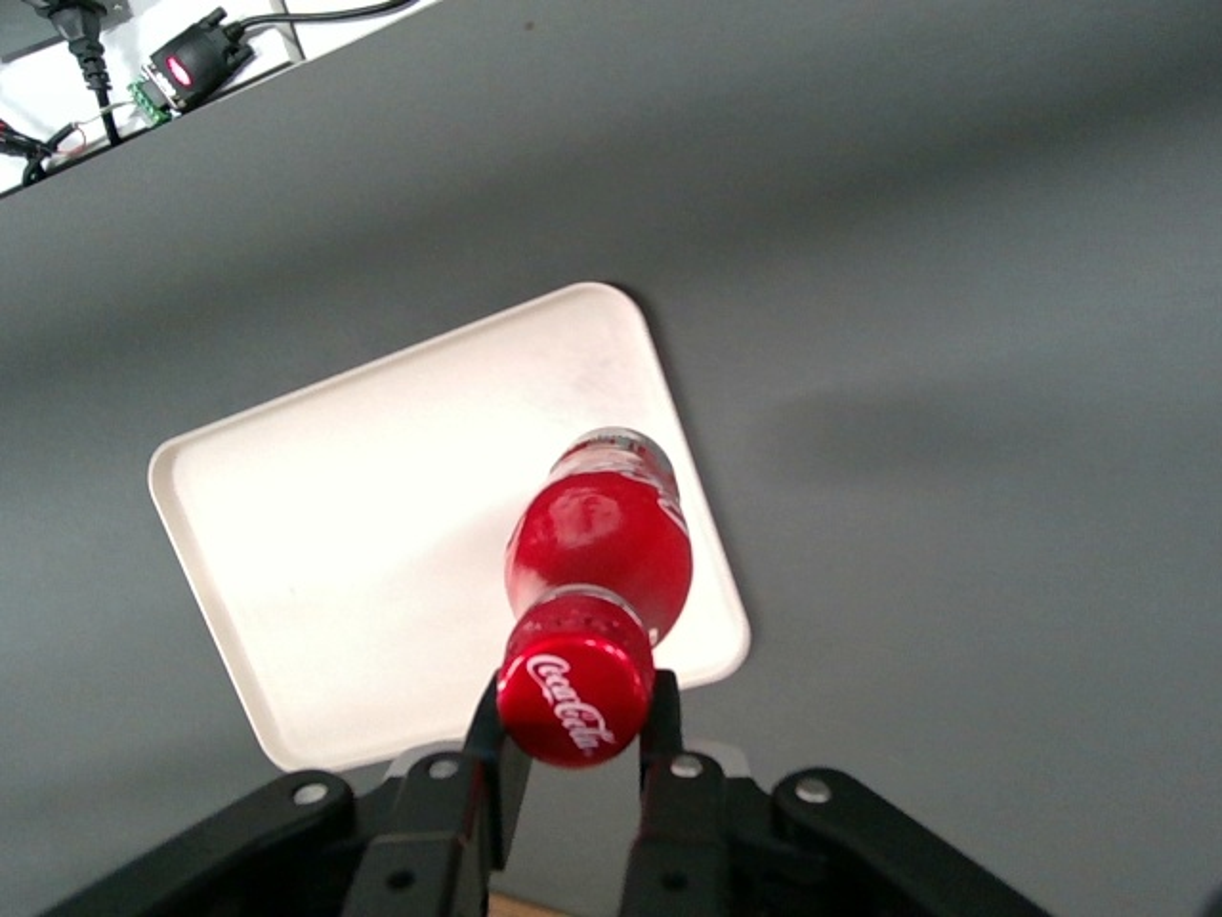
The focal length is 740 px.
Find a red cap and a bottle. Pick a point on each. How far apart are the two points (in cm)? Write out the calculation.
Red cap: at (575, 686), depth: about 12.1 cm
Bottle: at (600, 549), depth: about 16.7 cm
Gap across the image: about 1.7 cm
Depth gap = 16.7 - 12.1 = 4.6 cm
Distance = sqrt(gap across the image^2 + depth gap^2) = sqrt(1.7^2 + 4.6^2) = 4.9 cm
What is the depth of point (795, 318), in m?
0.43
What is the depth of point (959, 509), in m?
0.44
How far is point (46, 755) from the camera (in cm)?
58.1
